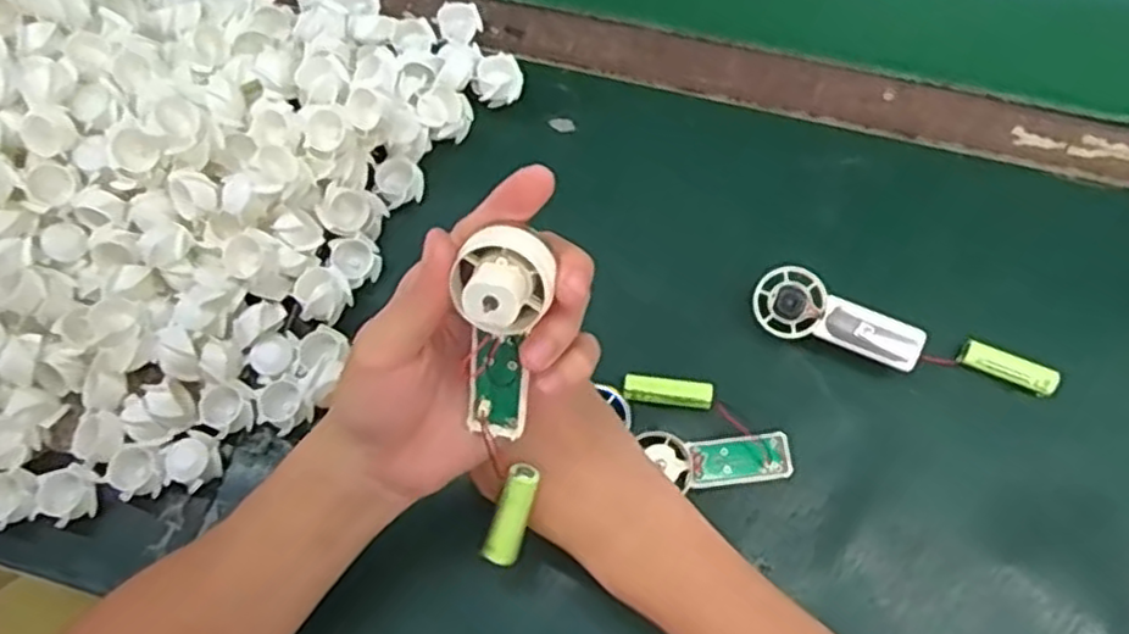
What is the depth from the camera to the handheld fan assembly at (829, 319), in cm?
47.2
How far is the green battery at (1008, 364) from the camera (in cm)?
47.1
